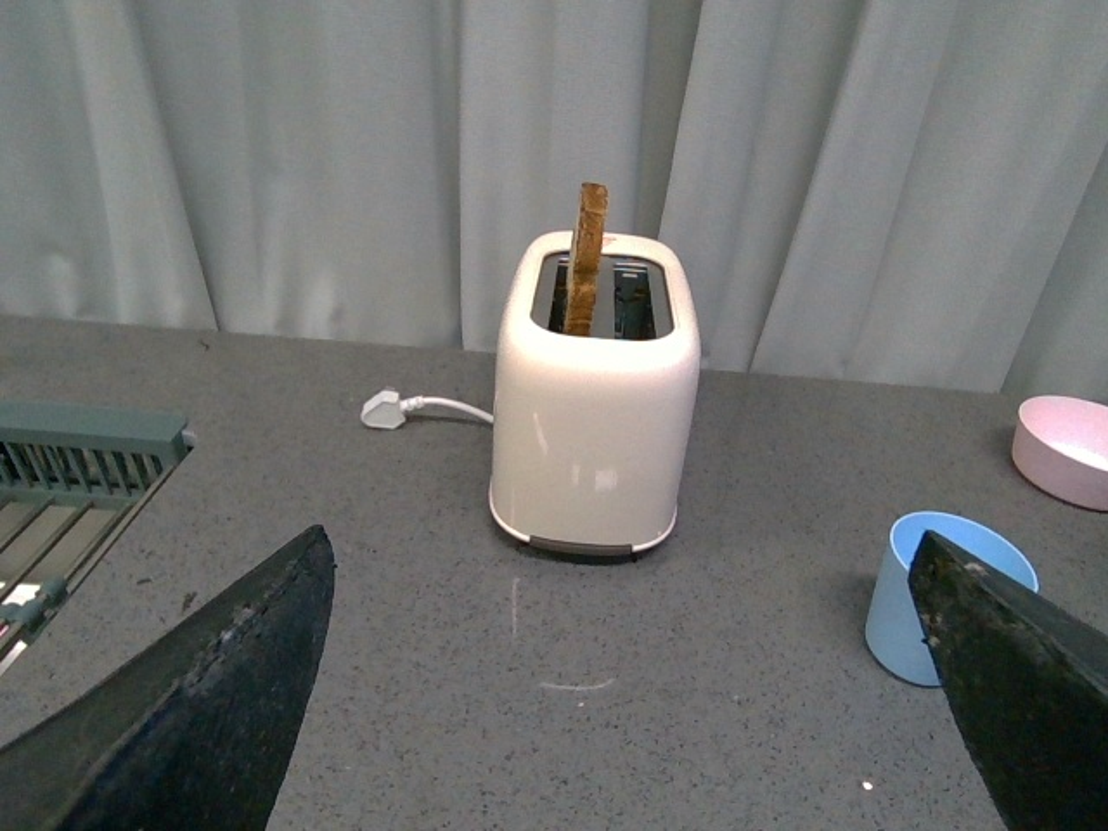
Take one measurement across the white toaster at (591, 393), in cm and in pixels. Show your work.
Actual size: about 12.2 cm
Edge pixels: (496, 385), (692, 402)
Size in the image = sqrt((692 - 496)^2 + (402 - 385)^2) = 197 px
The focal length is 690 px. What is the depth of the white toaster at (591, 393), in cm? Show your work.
Distance = focal length * actual size / size in the image = 690 * 12.2 / 197 = 42.7 cm
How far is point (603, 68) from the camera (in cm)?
57.8
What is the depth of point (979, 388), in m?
0.718
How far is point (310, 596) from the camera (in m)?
0.091
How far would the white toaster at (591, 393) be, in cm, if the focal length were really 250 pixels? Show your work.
Distance = focal length * actual size / size in the image = 250 * 12.2 / 197 = 15.5 cm
